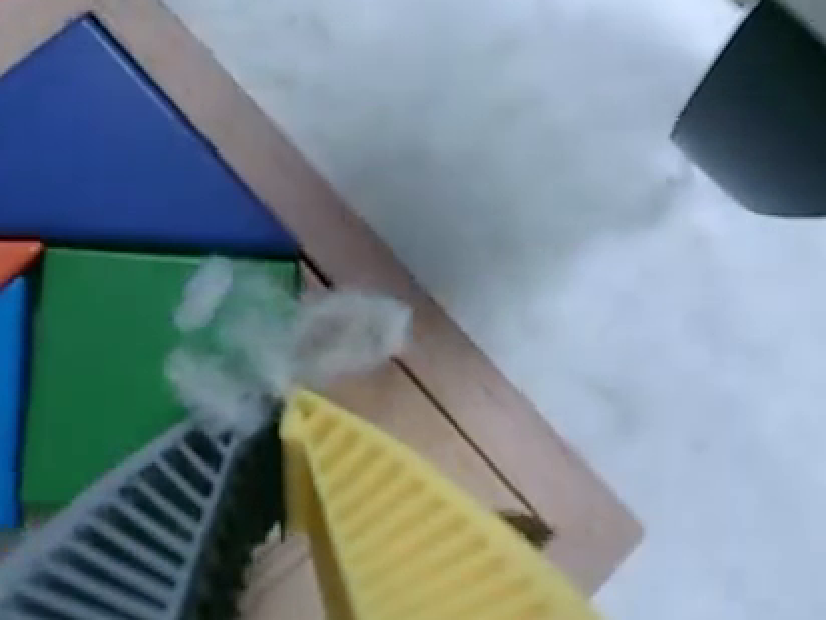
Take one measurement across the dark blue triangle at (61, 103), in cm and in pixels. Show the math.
Physical span: about 3.2 cm
Opposite edges: (54, 241), (65, 29)
Span in pixels = sqrt((65 - 54)^2 + (241 - 29)^2) = 212 px
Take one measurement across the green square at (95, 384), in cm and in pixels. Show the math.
Physical span: about 1.9 cm
Opposite edges: (31, 379), (173, 392)
Span in pixels = sqrt((173 - 31)^2 + (392 - 379)^2) = 143 px
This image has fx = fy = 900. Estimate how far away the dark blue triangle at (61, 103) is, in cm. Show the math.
Distance = focal length * physical span / span in pixels = 900 * 3.2 / 212 = 13.6 cm
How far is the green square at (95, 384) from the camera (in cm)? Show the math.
Distance = focal length * physical span / span in pixels = 900 * 1.9 / 143 = 12.0 cm
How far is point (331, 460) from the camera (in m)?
0.109
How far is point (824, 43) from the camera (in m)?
0.075
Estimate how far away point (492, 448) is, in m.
0.130
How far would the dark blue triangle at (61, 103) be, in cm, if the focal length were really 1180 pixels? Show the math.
Distance = focal length * physical span / span in pixels = 1180 * 3.2 / 212 = 17.8 cm
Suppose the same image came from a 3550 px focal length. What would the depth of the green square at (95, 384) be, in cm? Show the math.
Distance = focal length * physical span / span in pixels = 3550 * 1.9 / 143 = 47.2 cm
